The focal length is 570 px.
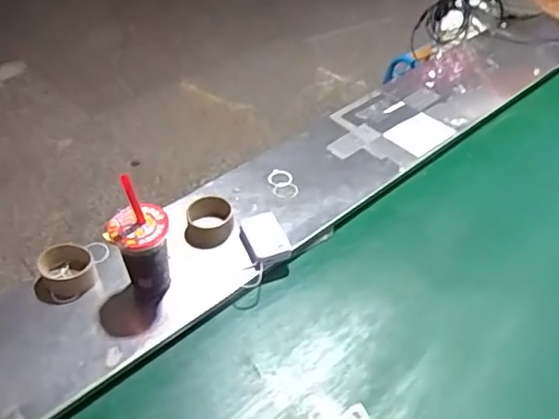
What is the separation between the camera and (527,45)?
148.1 centimetres

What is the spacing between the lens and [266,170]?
3.698ft

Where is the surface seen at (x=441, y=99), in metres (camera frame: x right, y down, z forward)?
(0.389, -0.263, 1.362)

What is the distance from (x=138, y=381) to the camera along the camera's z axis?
2.718 ft

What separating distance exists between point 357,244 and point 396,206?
0.428 feet

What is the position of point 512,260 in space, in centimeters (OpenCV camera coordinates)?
(42.0, 9.1, 102.6)

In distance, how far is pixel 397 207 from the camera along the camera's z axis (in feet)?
3.625

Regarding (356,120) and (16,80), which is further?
(16,80)

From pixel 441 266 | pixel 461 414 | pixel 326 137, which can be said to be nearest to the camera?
pixel 461 414

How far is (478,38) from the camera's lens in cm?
160.4

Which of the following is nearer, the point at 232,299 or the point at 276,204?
the point at 232,299

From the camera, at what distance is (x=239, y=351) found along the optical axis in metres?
0.866

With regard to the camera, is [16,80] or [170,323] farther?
[16,80]

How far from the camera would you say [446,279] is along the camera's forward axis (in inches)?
38.88

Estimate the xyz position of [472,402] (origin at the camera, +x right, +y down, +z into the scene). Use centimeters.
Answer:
(27.7, 27.7, 81.7)

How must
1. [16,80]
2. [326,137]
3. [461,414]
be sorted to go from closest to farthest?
1. [461,414]
2. [326,137]
3. [16,80]

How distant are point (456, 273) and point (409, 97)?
51.1 cm

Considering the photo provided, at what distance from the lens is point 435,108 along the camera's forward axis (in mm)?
1331

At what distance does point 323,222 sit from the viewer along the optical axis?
1042 mm

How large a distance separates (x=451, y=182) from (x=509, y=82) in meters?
0.405

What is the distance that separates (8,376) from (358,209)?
2.125 ft

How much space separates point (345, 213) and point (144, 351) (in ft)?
1.450

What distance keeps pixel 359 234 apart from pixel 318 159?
187mm
